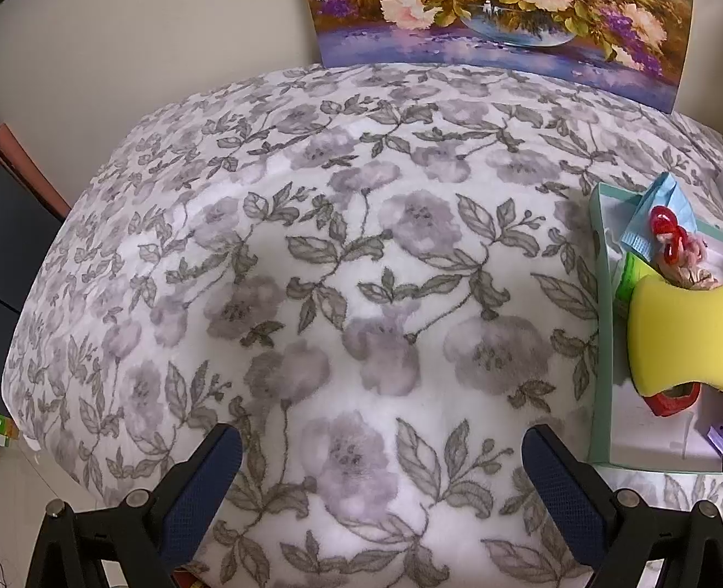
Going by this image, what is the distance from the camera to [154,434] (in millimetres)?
229

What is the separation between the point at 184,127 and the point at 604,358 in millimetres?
652

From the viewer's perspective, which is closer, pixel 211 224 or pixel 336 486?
pixel 336 486

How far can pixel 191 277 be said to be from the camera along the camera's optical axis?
0.30 m

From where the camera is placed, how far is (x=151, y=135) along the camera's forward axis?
51.8 cm

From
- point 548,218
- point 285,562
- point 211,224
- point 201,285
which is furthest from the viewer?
point 211,224

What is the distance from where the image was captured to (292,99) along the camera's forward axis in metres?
0.43

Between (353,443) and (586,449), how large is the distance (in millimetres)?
156

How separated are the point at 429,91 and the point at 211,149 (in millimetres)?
302

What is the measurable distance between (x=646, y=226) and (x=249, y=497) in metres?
0.36

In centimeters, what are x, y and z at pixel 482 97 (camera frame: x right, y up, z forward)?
(14.7, 25.4, 35.5)

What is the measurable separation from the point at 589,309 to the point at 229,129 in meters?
0.49

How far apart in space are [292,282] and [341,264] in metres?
0.04

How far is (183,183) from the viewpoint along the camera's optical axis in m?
0.39

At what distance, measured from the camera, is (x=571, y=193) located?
26.2cm

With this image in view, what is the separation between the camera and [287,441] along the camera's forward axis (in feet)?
0.68

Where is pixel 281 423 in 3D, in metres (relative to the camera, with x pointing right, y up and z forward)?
(-0.056, -0.088, 0.215)

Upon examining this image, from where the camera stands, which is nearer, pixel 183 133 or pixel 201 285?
pixel 201 285

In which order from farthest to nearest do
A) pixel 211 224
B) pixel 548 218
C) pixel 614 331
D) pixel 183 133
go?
pixel 183 133 → pixel 211 224 → pixel 548 218 → pixel 614 331

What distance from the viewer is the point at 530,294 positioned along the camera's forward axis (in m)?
0.23

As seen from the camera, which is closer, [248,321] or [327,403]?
[327,403]

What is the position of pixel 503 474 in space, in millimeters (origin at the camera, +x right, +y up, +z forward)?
(86, -108, 170)

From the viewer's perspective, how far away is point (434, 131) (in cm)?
33.0
